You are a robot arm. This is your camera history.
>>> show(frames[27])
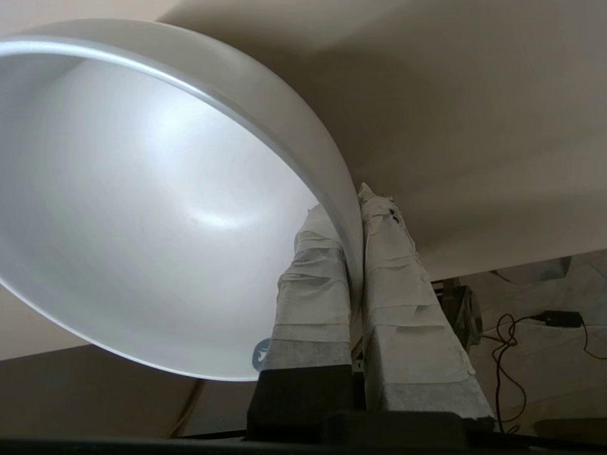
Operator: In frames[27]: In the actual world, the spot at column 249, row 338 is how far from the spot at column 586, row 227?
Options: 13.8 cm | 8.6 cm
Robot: 13.8 cm
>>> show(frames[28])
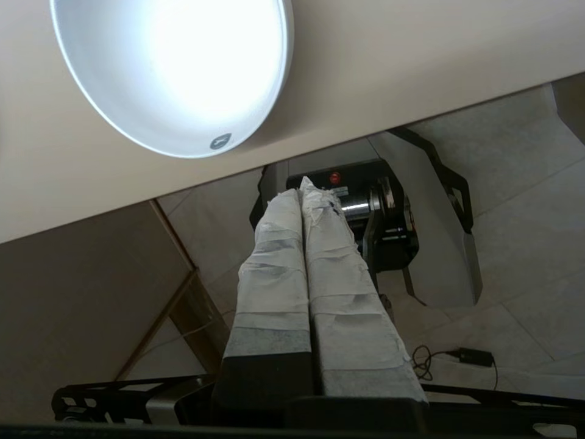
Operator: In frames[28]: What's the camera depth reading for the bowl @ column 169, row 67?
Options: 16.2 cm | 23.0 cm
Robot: 23.0 cm
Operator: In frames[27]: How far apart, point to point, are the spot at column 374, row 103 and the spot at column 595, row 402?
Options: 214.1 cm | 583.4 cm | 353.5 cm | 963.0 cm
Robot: 214.1 cm
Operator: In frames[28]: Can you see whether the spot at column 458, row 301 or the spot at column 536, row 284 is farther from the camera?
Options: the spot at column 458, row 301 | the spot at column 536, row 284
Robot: the spot at column 536, row 284
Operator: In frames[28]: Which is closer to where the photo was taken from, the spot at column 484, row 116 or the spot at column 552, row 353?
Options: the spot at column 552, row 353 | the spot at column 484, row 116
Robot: the spot at column 484, row 116
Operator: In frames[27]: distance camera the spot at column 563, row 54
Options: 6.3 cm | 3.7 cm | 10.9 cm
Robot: 10.9 cm
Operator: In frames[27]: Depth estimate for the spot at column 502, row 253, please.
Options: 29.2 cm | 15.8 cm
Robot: 15.8 cm
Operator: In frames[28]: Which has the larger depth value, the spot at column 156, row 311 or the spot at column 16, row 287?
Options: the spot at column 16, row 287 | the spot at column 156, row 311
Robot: the spot at column 156, row 311
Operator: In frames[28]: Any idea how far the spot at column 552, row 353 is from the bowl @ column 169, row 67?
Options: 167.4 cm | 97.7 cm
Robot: 167.4 cm
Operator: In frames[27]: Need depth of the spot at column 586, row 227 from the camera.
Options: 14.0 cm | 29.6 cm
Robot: 14.0 cm
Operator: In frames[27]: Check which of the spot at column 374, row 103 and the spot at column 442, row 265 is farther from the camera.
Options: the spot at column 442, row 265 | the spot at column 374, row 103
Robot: the spot at column 442, row 265
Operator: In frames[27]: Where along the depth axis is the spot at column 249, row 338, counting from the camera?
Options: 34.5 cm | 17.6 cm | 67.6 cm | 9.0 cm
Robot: 17.6 cm
